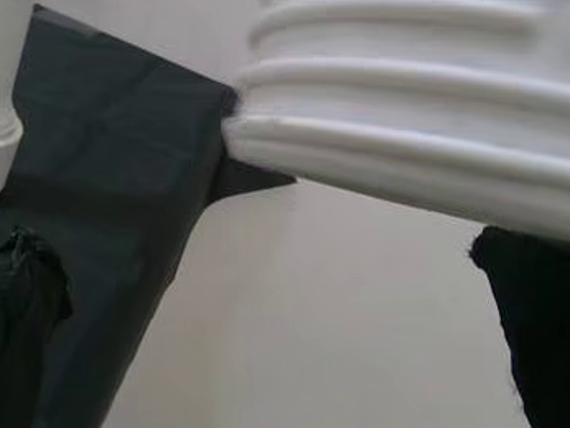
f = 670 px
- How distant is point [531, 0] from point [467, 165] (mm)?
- 17 millimeters
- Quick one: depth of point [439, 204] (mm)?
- 66 millimeters
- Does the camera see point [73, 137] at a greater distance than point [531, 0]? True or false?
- true
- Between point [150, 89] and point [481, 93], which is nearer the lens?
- point [481, 93]
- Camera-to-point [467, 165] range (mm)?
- 62 millimeters
